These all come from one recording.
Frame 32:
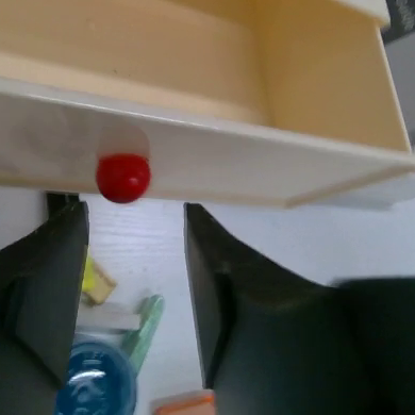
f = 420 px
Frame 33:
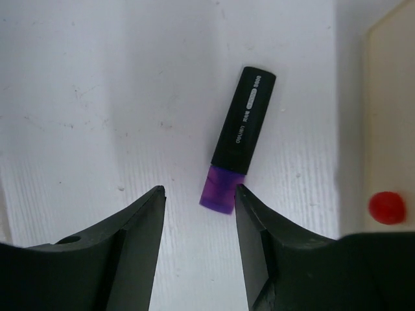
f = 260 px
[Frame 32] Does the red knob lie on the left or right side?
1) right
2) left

2)

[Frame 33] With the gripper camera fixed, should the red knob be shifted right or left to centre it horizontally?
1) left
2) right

1)

